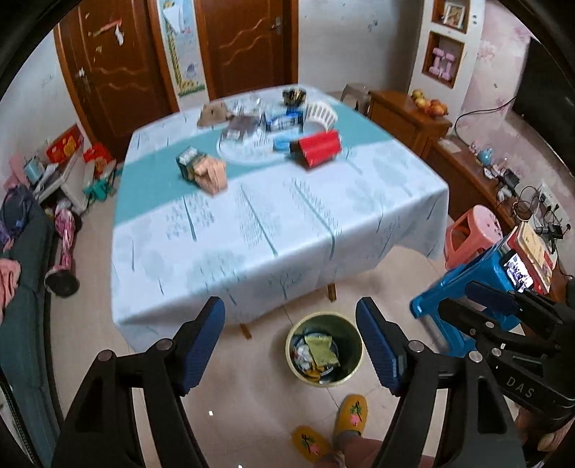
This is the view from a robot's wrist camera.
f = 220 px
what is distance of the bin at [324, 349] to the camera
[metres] 0.745 metres
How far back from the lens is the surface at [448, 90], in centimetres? 100.5 centimetres
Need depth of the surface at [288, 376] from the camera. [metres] 0.732 metres
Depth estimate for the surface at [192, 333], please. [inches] 3.2 inches
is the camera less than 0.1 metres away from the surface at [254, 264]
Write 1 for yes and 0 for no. 0
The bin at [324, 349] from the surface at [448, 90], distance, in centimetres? 176.0 centimetres
